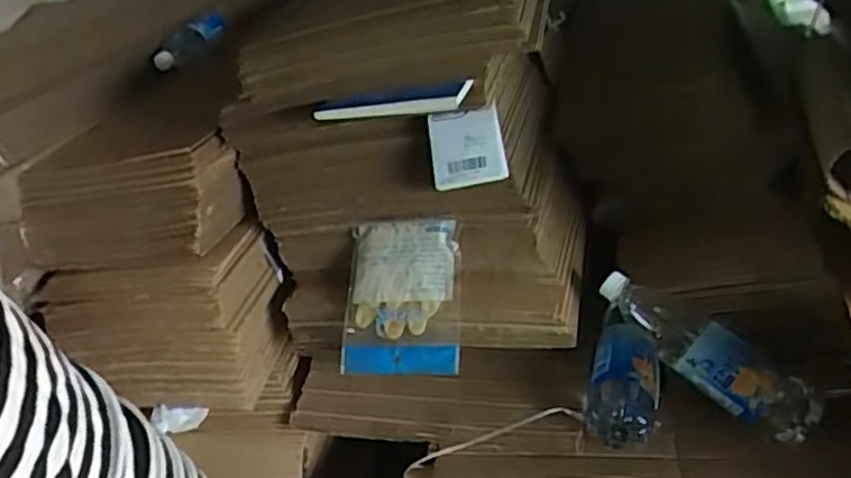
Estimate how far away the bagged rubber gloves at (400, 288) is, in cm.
79.4
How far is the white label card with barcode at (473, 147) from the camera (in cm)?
76.4
